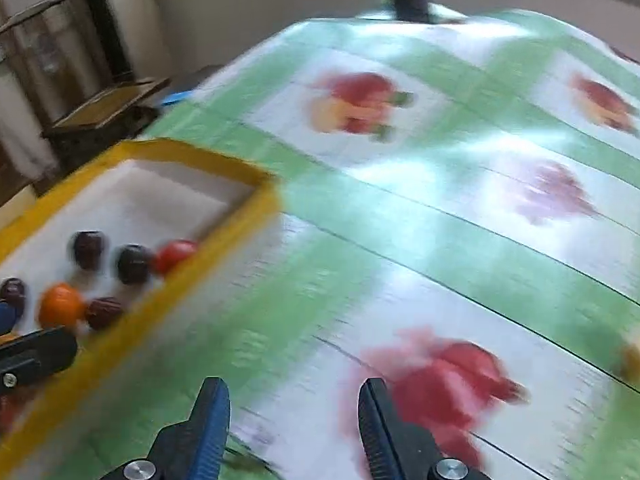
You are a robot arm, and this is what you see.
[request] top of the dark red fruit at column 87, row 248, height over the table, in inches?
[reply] It reaches 1.1 inches.
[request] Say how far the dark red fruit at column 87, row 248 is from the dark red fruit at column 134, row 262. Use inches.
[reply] Looks like 1.8 inches.
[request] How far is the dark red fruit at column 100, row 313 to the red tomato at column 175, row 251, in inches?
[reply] About 2.4 inches apart.
